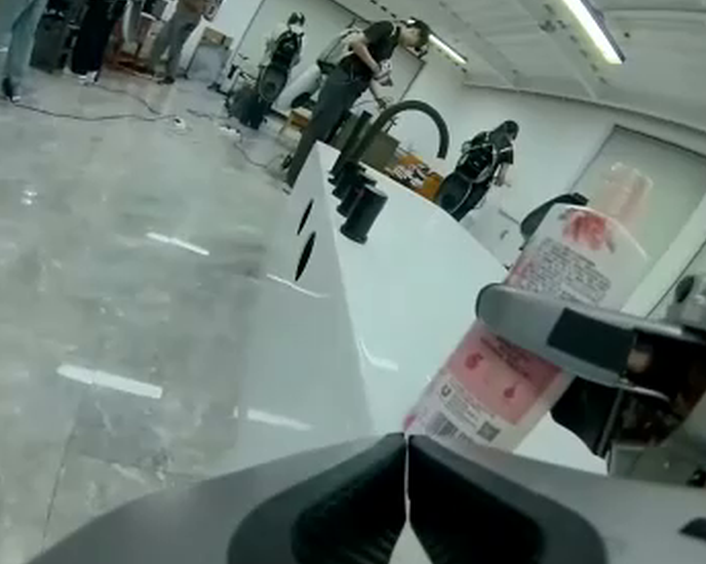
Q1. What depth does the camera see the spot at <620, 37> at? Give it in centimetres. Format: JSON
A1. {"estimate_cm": 188.0}

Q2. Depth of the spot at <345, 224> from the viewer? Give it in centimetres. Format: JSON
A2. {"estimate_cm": 49.3}

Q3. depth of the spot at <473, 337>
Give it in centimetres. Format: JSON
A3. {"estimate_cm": 16.8}

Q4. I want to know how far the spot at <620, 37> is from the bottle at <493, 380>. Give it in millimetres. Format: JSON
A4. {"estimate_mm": 3949}

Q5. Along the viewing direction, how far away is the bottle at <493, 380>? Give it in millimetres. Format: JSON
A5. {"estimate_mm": 152}

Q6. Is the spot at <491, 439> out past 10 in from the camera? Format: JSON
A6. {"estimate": false}

